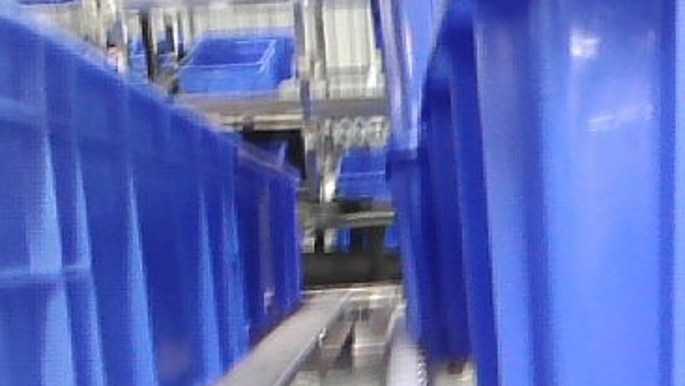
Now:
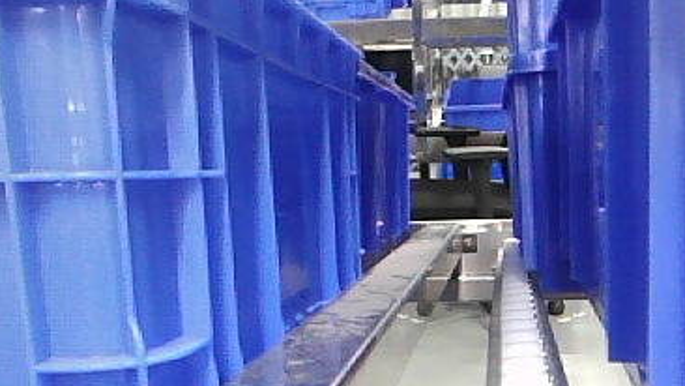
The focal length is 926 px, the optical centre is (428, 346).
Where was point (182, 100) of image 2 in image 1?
[42, 200]
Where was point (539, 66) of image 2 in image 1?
[414, 144]
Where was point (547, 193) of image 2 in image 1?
[428, 265]
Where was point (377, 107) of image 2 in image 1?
[261, 186]
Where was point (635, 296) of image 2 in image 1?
[499, 368]
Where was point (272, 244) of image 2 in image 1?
[146, 332]
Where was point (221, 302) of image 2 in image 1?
out of view
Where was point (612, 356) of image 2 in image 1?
out of view
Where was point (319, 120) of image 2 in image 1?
[195, 206]
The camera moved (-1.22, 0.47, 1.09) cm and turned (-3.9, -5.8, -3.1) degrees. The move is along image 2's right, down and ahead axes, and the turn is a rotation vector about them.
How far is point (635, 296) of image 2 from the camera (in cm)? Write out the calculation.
Same point in image 1: (499, 368)
Lens distortion: small
Without the rotation = (499, 368) rotated by (3.9, 5.8, 3.1) degrees = (595, 311)
Disparity in x = 595 − 635 = -40 px
Pixels from centre = 595 − 428 = 167 px
Depth = (focal length × move right − pixels from centre × move ahead) / disparity = (926 × (-1.22) − 167 × 1.09) / (-40) = (-1129.72 − 182.03) / (-40) = -1311.75 / (-40) = 32.8 cm
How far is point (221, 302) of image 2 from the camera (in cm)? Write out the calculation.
Same point in image 1: out of view, so can't triangulate
Depth ≈ 34.3 cm
